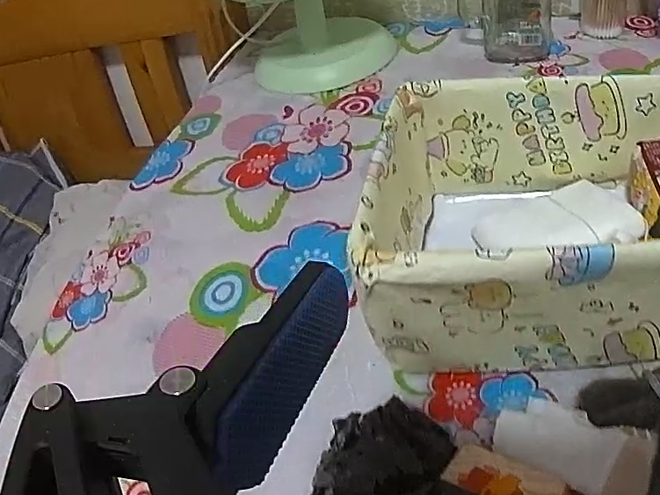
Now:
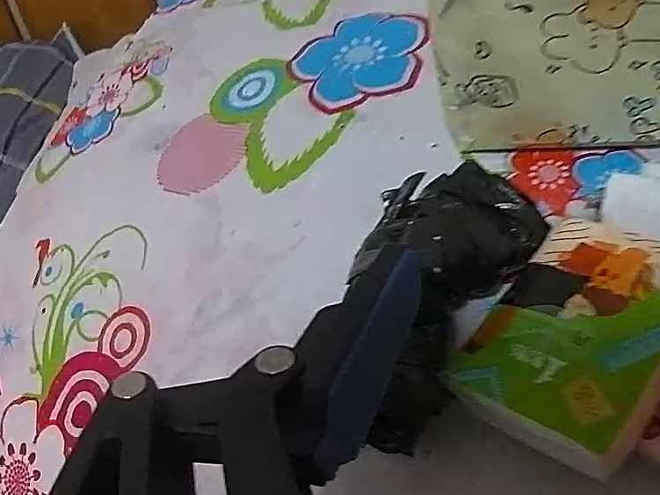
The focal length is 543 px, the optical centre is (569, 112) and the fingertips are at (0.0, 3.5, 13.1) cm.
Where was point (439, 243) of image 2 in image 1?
[372, 470]
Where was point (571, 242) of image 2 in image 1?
[468, 465]
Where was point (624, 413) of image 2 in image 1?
out of view
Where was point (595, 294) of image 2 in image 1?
out of view
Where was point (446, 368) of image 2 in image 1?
out of view
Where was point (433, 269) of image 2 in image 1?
[369, 490]
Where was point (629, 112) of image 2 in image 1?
[520, 354]
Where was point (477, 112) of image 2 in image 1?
[400, 353]
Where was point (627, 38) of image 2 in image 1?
[508, 314]
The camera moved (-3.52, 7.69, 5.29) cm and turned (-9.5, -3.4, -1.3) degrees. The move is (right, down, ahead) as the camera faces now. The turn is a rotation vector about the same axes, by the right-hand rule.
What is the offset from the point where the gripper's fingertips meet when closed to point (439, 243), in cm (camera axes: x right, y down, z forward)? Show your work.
Match in image 1: (372, 470)
Lens distortion: too large to triangulate
Estimated depth: about 14.9 cm
Right of the camera: about -3.7 cm
Down from the camera: about 3.7 cm
From the fingertips = (right, down, depth) - fingertips = (-3.7, 3.7, 14.9) - (0.0, 3.5, 13.1) = (-3.7, 0.2, 1.8) cm
Between the fingers? no
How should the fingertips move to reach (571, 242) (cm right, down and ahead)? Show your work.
Match in image 1: (468, 465)
Lens distortion: too large to triangulate
Estimated depth: about 16.8 cm
Right of the camera = (x - centre x) * depth / focal length = (571 - 569) * 16.8 / 543 = 0.1 cm
Down from the camera = (y - centre y) * depth / focal length = (242 - 112) * 16.8 / 543 = 4.0 cm
From the fingertips = (right, down, depth) - fingertips = (0.1, 4.0, 16.8) - (0.0, 3.5, 13.1) = (0.1, 0.5, 3.7) cm
Between the fingers? no
